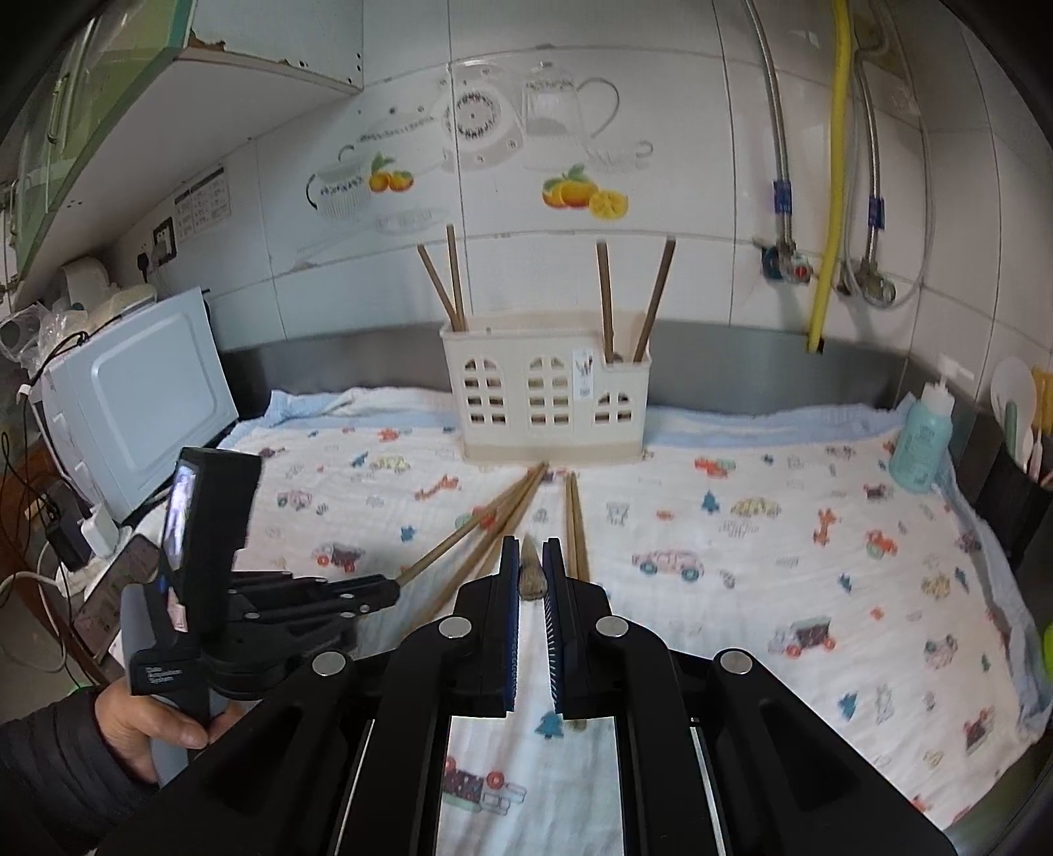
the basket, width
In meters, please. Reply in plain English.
The basket measures 0.187 m across.
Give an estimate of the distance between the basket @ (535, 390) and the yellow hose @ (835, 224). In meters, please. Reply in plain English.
The distance from the basket @ (535, 390) to the yellow hose @ (835, 224) is 0.423 m.
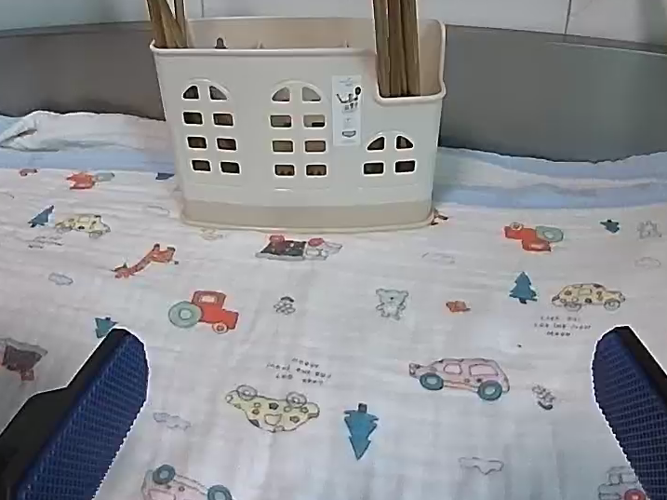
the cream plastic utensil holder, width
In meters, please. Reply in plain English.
The cream plastic utensil holder measures 0.187 m across.
